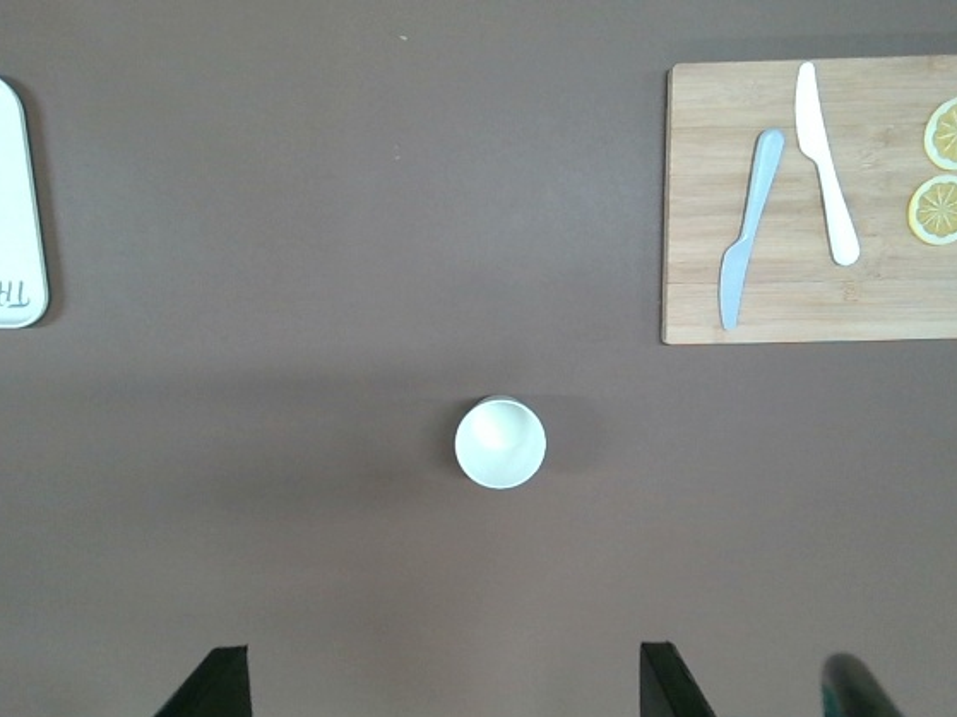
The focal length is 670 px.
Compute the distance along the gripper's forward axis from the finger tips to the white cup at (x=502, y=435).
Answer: 433 mm.
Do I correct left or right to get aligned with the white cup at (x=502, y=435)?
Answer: Right.
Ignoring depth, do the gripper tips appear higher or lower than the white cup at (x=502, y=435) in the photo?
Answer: Lower.
